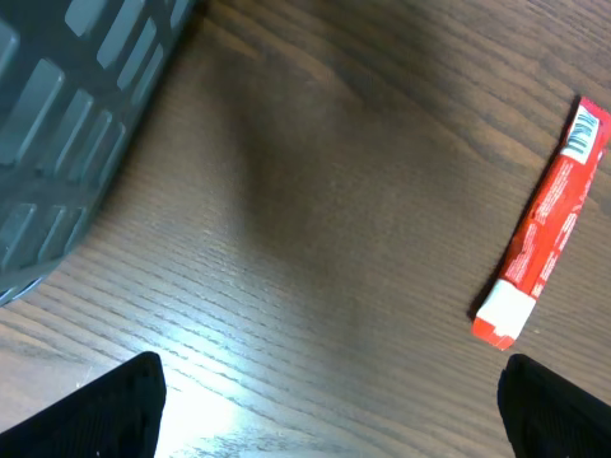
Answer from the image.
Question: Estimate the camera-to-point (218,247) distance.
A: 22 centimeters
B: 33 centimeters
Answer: A

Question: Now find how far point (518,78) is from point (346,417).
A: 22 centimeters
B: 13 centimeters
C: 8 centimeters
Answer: A

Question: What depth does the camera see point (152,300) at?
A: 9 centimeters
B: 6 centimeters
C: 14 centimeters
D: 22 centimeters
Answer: D

